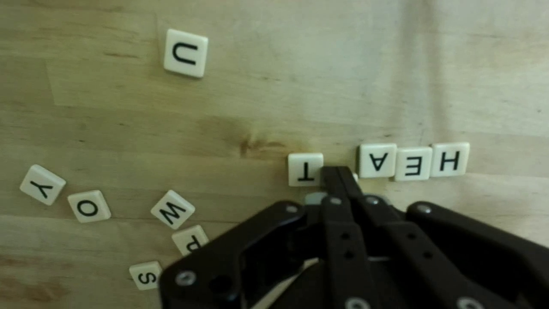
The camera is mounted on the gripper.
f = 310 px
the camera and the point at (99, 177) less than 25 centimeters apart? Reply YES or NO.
YES
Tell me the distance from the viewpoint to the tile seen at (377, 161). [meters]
about 0.167 meters
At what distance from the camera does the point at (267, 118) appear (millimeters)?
about 162 millimeters
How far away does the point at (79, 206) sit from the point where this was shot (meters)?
about 0.180 meters
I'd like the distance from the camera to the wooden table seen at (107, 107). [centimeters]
about 16.1 centimeters
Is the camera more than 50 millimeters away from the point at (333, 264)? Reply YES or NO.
YES
